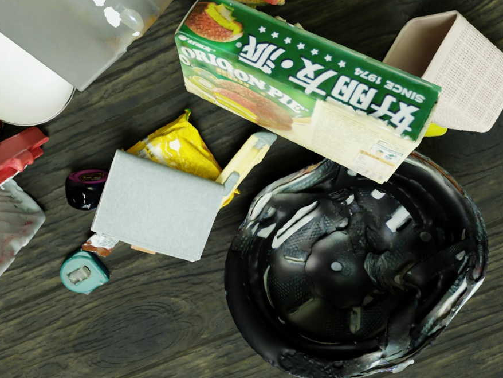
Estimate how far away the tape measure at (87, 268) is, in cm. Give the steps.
Edge pixels: (64, 285), (100, 260)
True span ≈ 5.7 cm
Span in the image = √((100 - 64)² + (285 - 260)²) = 44 px
Focal length ≈ 530 px
Depth = focal length × true span / span in the image = 530 × 5.7 / 44 = 68.7 cm
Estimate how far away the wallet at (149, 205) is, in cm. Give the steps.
Edge pixels: (103, 190), (212, 227)
True span ≈ 13.1 cm
Span in the image = √((212 - 103)² + (227 - 190)²) = 115 px
Depth = focal length × true span / span in the image = 530 × 13.1 / 115 = 60.4 cm
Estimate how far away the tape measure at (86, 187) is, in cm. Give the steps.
Edge pixels: (65, 182), (105, 182)
True span ≈ 4.8 cm
Span in the image = 105 - 65 = 40 px
Depth = focal length × true span / span in the image = 530 × 4.8 / 40 = 63.6 cm
